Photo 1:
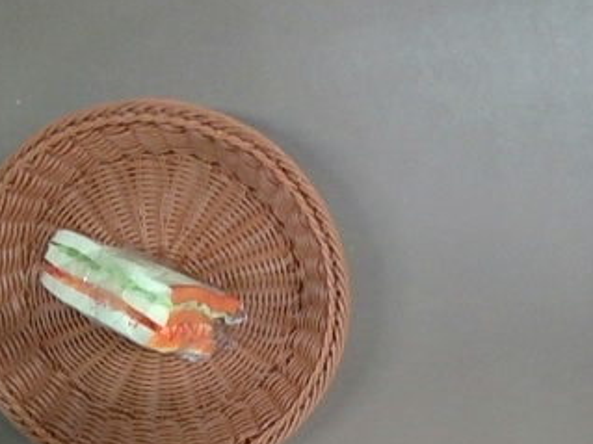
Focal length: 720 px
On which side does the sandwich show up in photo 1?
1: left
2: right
1
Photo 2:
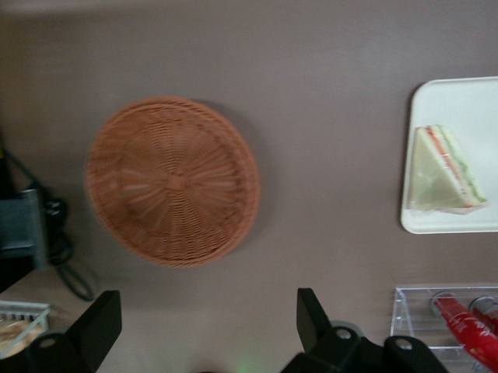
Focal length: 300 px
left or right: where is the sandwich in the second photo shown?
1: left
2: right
2
